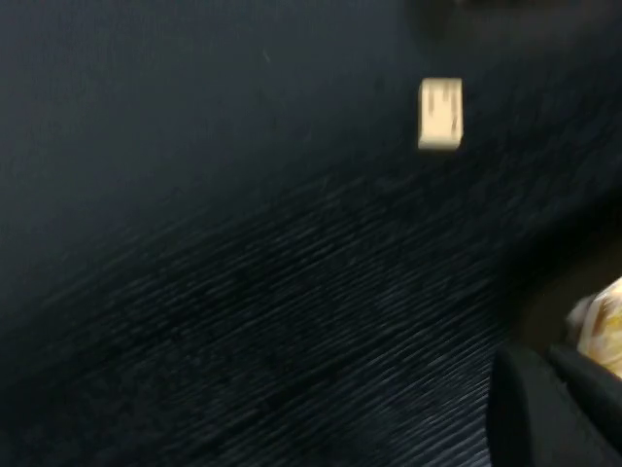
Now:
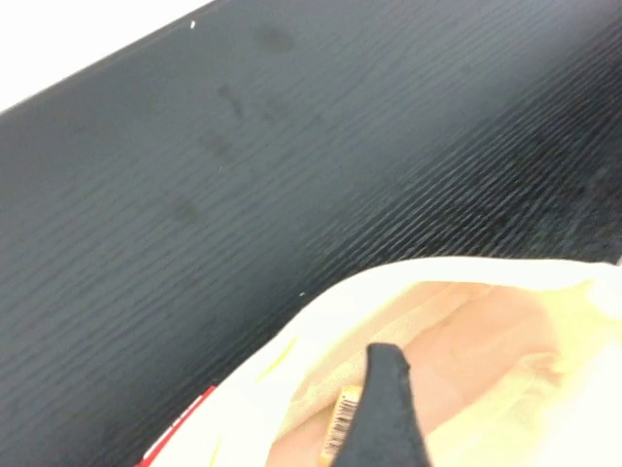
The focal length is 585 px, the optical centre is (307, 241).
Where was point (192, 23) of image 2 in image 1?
out of view
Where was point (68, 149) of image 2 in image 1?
out of view
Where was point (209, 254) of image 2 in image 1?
out of view
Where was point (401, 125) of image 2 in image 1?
out of view
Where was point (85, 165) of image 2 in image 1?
out of view
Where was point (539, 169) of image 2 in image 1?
out of view
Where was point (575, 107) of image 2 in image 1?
out of view
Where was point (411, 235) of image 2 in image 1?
out of view
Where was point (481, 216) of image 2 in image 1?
out of view
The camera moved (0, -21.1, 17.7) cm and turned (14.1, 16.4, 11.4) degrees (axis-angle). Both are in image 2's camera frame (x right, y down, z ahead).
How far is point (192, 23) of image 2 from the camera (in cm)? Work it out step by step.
In image 1: out of view, so can't triangulate
Depth by eye: about 34.1 cm
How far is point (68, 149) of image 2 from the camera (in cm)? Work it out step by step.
In image 1: out of view, so can't triangulate
Depth by eye: about 29.2 cm
